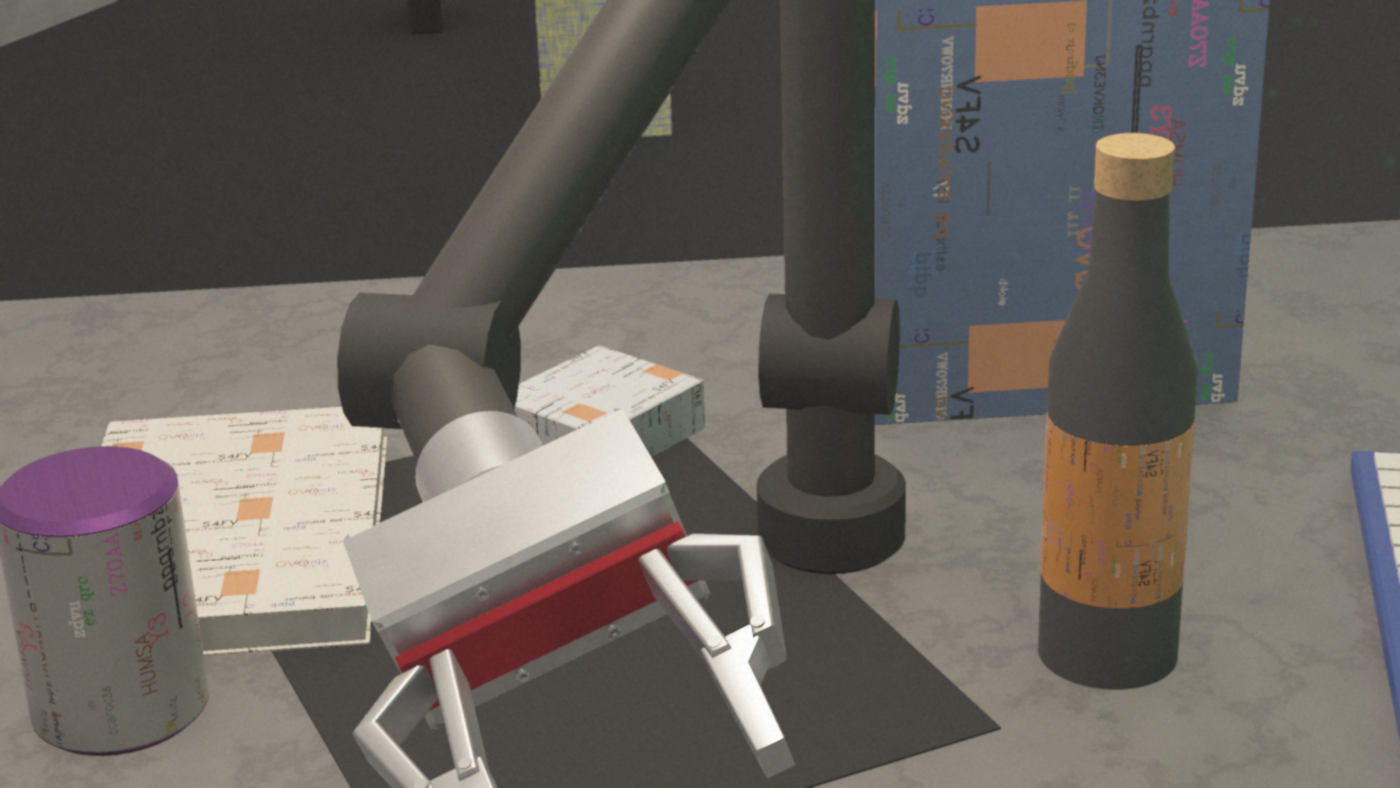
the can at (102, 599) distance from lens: 90cm
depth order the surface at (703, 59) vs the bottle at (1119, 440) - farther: the surface at (703, 59)
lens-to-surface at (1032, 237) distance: 115cm
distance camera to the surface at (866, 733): 93cm
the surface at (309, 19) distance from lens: 432cm
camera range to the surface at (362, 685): 97cm
